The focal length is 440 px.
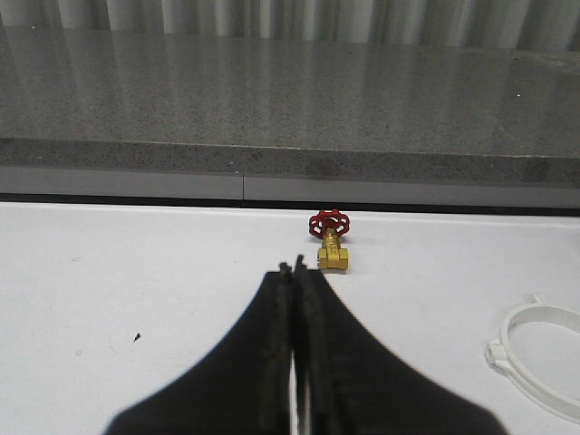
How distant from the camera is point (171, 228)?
58.3 cm

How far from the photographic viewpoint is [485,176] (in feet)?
1.972

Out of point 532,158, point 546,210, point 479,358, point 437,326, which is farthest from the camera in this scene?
point 546,210

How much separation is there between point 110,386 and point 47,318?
0.377ft

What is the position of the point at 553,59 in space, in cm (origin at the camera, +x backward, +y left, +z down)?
(-108.5, -63.5, -33.4)

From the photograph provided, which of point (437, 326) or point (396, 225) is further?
point (396, 225)

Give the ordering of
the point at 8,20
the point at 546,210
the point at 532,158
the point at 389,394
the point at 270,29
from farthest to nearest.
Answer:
the point at 8,20 > the point at 270,29 > the point at 546,210 > the point at 532,158 > the point at 389,394

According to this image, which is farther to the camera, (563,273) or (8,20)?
(8,20)

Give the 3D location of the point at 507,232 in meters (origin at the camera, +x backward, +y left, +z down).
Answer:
(-0.605, -0.293, 0.047)

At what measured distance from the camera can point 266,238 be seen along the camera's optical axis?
1.877 ft

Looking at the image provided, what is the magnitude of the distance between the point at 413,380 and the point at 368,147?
538 millimetres

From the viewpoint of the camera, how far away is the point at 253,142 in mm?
589

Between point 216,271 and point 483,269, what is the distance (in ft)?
1.042

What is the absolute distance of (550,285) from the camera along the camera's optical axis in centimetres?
51.6

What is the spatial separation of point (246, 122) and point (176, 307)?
29.3cm

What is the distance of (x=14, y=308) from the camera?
453mm

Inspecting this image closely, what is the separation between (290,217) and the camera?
0.617 m

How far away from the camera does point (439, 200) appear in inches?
24.66

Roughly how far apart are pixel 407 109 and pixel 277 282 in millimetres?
664

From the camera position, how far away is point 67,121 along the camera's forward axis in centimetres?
61.7

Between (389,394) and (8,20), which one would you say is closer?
(389,394)

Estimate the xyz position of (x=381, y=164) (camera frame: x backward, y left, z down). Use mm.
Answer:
(-592, -121, -44)

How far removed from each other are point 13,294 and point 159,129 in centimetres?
26.6
